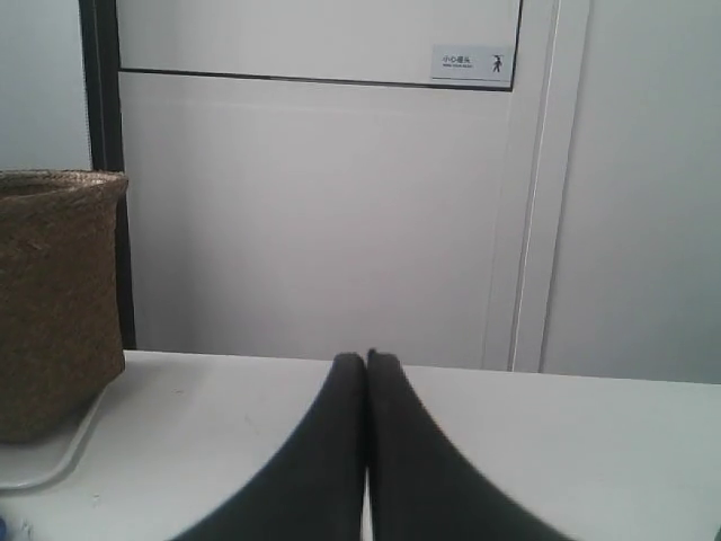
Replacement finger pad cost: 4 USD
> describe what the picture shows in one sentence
Dark gripper fingers reach over a white surface with a brown basket on the left and a pale panel with a small sign behind.
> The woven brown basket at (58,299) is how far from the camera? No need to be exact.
21 inches
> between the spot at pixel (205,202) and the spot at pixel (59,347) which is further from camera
the spot at pixel (205,202)
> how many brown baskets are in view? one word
One
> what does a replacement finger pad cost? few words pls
4 USD
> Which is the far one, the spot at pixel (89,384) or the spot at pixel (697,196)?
the spot at pixel (697,196)
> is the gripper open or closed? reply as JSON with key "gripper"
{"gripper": "closed"}
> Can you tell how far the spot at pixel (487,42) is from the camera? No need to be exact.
42 inches
